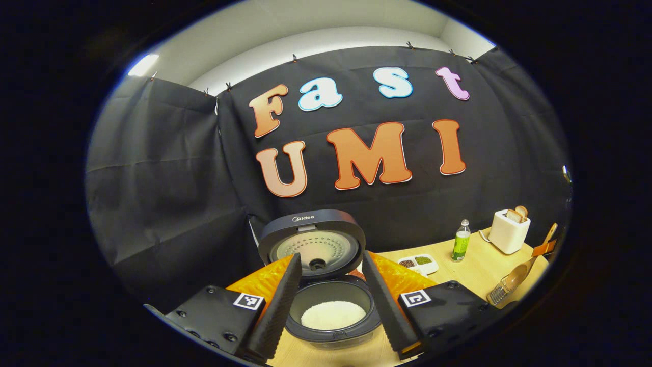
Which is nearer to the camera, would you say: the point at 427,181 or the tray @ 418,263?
The tray @ 418,263.
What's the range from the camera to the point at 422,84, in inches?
21.7 inches.
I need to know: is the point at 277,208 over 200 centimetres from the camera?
No.
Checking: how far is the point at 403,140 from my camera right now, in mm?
648 millimetres.
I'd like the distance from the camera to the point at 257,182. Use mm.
1046 millimetres.
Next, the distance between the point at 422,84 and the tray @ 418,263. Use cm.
93.3 centimetres.
